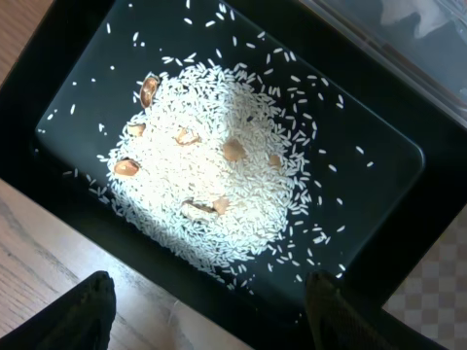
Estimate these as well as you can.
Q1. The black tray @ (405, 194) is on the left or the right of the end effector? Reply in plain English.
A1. To center on the black tray @ (405, 194), the arm must translate right.

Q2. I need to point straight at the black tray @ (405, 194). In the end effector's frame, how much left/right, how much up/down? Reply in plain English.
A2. The in-plane displacement from the gripper axis to the black tray @ (405, 194) amounts to 14.5 cm right and 4.2 cm down.

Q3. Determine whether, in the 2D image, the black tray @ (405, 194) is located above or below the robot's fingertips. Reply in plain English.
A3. In the 2D image, the black tray @ (405, 194) is above the robot's fingertips.

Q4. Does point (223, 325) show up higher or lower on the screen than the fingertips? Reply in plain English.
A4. In the photo, point (223, 325) appears lower than the fingertips.

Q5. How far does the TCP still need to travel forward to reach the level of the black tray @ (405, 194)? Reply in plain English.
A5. Depth-wise, along the approach, the black tray @ (405, 194) lies in front of the fingers by 13.1 cm.

